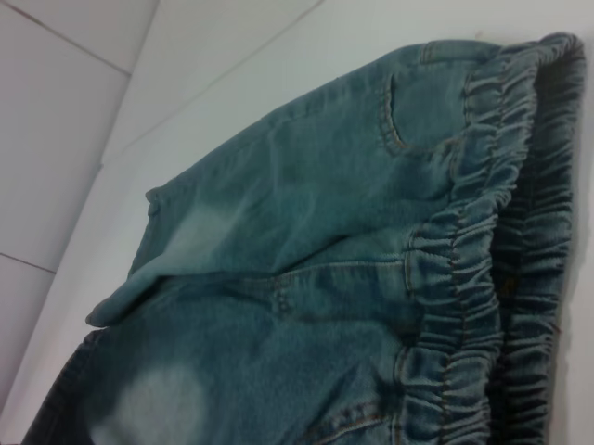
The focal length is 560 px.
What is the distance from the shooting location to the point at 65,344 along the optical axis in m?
0.729

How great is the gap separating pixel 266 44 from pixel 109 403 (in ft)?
1.301

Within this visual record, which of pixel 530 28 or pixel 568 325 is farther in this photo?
pixel 530 28

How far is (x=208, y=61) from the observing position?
0.743 m

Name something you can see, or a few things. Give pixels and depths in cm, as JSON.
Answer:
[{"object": "gathered waistband", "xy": [483, 269], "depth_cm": 24.1}]

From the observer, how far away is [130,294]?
1.718ft

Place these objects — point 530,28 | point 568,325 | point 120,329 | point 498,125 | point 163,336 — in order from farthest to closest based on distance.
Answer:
point 120,329, point 163,336, point 530,28, point 498,125, point 568,325

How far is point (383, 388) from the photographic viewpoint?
25.8 cm

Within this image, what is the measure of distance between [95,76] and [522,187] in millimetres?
937

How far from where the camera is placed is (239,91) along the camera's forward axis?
612 mm

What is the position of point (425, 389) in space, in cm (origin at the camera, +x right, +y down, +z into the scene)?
(5.2, 7.1, 24.0)

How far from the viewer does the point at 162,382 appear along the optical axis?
18.26 inches

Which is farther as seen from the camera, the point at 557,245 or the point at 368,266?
the point at 368,266

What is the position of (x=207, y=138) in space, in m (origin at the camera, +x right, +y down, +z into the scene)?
(-0.107, -0.096, 0.631)

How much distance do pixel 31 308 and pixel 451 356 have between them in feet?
2.810

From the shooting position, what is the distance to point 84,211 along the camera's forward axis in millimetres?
938

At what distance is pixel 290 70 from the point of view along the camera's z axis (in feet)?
1.740

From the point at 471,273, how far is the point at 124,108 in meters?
0.901
